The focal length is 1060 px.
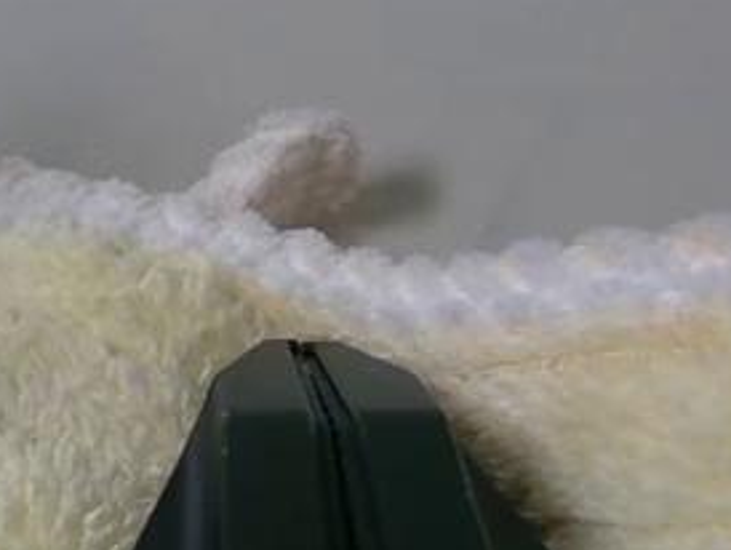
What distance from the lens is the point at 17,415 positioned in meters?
0.091

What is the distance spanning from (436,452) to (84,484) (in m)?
0.032

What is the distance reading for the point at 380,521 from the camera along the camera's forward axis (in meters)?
0.068

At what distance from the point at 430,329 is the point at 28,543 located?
0.128ft

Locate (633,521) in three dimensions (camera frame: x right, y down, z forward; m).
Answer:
(0.020, 0.019, 0.084)

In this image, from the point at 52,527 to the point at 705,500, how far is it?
5.1 centimetres

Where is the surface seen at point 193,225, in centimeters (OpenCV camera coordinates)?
(-1.7, -0.5, 10.2)

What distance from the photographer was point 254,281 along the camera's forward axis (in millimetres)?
99

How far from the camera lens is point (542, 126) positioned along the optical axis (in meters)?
0.132

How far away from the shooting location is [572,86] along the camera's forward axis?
13.6cm

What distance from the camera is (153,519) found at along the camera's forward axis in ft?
0.237

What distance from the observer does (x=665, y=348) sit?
88 mm

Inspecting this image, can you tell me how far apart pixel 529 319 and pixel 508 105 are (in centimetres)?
4.9

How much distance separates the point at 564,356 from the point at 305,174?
0.125 feet

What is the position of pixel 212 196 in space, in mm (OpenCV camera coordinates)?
(-16, -8, 109)

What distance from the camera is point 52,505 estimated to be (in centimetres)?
8.6

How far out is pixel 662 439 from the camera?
0.085 meters
